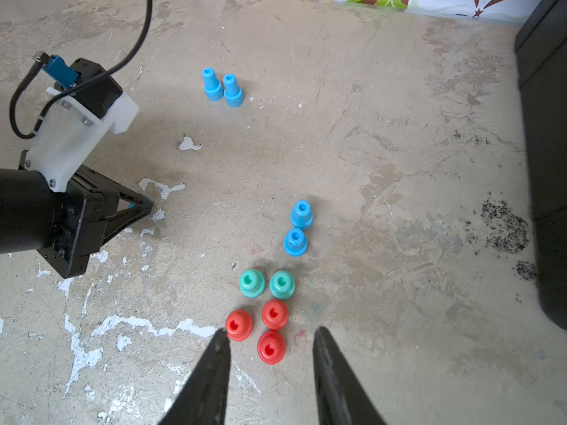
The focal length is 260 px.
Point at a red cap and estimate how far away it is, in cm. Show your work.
Location: (272, 345)
Endpoints: (257, 347), (285, 347)
Apparent span = 285 - 257 = 28 px
Real span ~ 2.4 cm
Distance = focal length * real span / apparent span = 260 * 2.4 / 28 = 22.3 cm
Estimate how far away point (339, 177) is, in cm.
31.5
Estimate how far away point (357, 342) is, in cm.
24.5
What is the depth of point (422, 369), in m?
0.23
